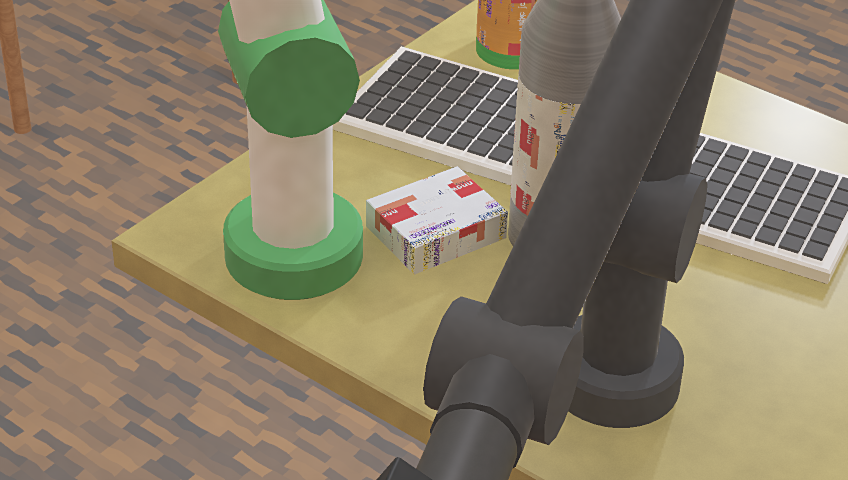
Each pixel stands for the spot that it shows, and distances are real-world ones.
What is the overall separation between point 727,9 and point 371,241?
370mm

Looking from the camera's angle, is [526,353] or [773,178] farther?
[773,178]

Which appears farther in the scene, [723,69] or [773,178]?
[723,69]

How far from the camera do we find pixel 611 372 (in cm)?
117.6

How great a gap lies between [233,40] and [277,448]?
115.2 centimetres

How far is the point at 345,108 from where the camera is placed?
1.20 metres

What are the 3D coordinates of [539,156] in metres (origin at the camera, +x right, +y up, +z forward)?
(0.085, 0.062, 1.267)

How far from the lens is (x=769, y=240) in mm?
1327

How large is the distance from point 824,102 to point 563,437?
1895mm

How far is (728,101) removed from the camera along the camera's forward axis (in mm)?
1507

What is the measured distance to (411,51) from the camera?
153.4 cm

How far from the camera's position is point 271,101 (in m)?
1.17

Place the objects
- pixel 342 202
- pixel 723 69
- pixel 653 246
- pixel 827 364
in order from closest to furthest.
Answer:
1. pixel 653 246
2. pixel 827 364
3. pixel 342 202
4. pixel 723 69

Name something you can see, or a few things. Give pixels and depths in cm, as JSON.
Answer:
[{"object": "box", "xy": [436, 219], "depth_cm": 132.1}]

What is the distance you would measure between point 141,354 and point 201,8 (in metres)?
0.94

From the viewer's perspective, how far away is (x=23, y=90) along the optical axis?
277.0cm

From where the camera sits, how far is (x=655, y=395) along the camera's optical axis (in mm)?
1170

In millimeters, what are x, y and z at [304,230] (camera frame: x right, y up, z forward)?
(-88, 7, 1270)
